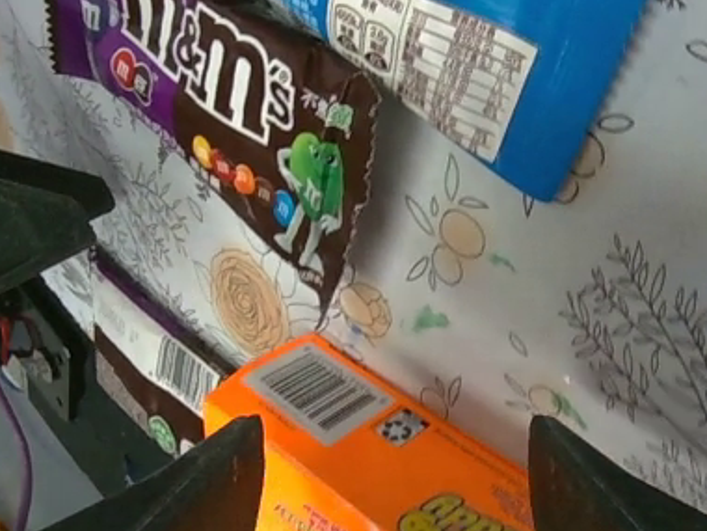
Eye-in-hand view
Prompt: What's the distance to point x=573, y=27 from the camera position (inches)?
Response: 5.0

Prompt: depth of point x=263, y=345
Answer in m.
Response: 0.245

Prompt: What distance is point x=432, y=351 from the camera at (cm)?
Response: 18.8

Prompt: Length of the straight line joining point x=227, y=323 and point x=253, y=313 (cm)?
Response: 1.8

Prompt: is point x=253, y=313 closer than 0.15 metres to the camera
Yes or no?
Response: no

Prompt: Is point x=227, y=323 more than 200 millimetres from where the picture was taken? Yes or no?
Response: yes

